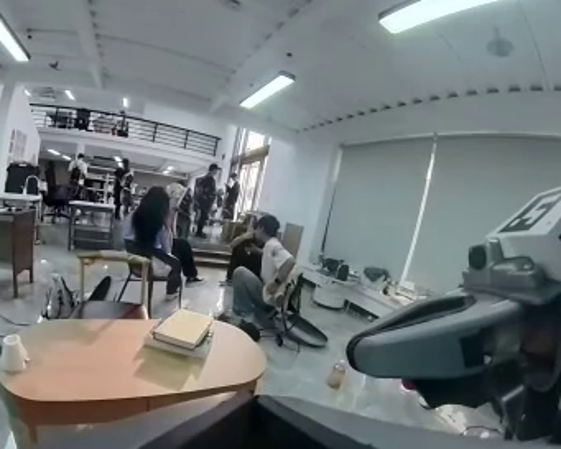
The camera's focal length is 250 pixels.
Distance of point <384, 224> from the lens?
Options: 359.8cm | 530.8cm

359.8cm

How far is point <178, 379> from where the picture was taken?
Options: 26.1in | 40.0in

26.1in

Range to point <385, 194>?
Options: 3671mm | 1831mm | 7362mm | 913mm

3671mm

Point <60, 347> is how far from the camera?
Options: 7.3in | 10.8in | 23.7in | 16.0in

23.7in

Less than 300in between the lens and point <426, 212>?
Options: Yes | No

Yes

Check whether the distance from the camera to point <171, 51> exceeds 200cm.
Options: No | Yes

Yes

